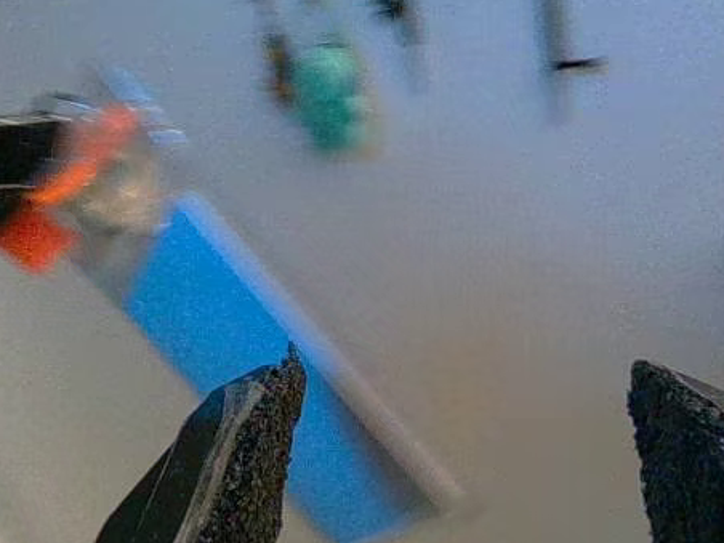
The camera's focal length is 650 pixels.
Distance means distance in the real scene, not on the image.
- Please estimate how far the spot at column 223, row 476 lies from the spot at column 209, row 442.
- 0.7 cm
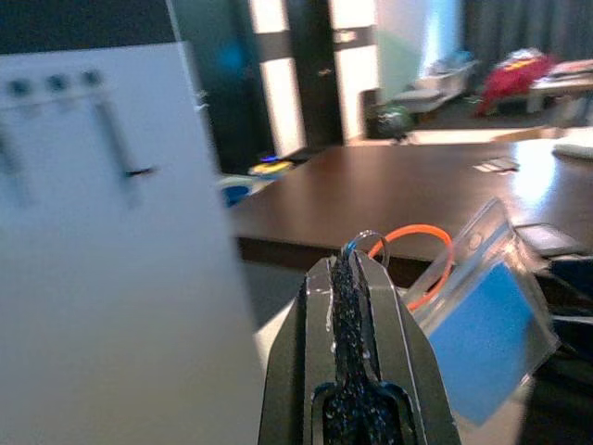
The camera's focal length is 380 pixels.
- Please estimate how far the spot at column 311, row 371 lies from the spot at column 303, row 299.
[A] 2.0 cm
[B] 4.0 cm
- [A]
